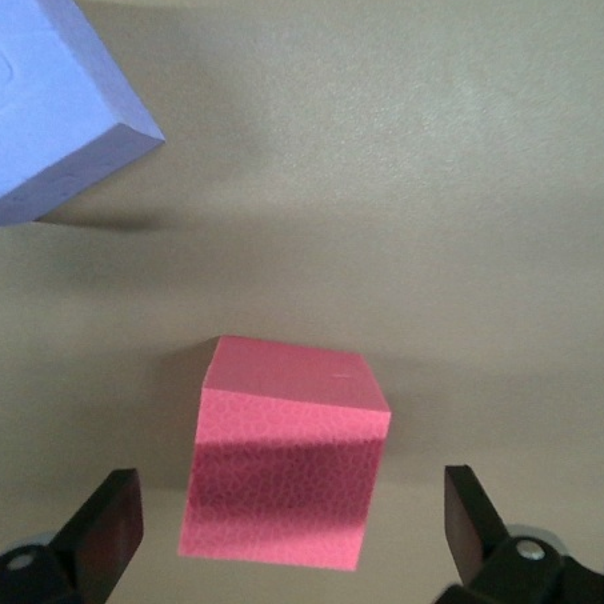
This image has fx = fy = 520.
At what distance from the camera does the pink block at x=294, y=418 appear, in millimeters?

The pink block at x=294, y=418 sits 162 mm from the camera.

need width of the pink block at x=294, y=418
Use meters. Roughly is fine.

The physical width of the pink block at x=294, y=418 comes out to 0.06 m.

